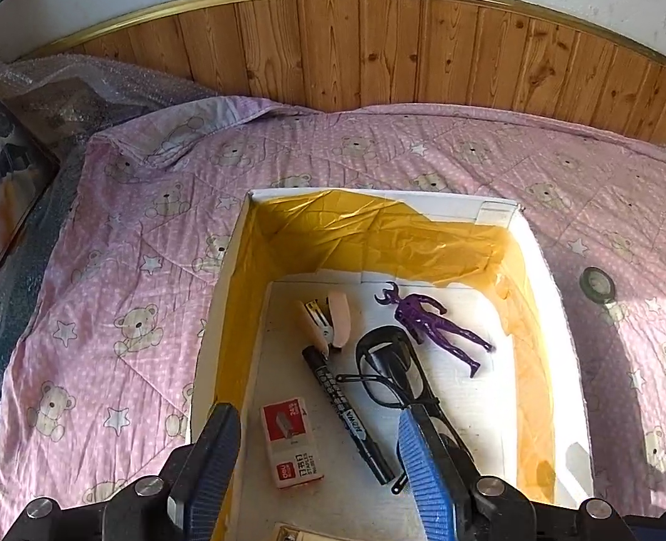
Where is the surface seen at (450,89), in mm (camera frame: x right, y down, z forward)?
(201, -313, 588)

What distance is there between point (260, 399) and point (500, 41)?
62.6cm

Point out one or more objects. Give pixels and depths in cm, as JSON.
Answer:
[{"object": "box", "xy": [548, 289], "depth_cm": 24.1}, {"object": "pink quilt", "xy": [119, 264], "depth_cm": 39.8}]

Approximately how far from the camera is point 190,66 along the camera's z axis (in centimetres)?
54.3

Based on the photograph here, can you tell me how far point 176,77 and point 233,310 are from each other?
1.529 feet

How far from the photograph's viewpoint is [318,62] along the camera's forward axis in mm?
557

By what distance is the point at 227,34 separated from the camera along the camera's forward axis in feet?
1.658

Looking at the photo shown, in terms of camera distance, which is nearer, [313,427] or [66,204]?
[313,427]

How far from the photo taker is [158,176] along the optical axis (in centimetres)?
52.1

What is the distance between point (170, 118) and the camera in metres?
0.520

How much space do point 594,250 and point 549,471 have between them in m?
0.333

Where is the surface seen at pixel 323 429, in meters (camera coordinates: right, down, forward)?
(-0.007, 0.129, 0.296)

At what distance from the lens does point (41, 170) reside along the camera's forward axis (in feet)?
1.572

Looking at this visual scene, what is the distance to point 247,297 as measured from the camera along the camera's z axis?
12.12 inches

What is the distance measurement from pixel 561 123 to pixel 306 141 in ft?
1.568

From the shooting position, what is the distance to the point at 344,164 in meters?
0.513

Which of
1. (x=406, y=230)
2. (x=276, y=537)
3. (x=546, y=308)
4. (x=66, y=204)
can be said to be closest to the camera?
(x=276, y=537)

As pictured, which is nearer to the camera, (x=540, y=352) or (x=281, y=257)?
(x=540, y=352)
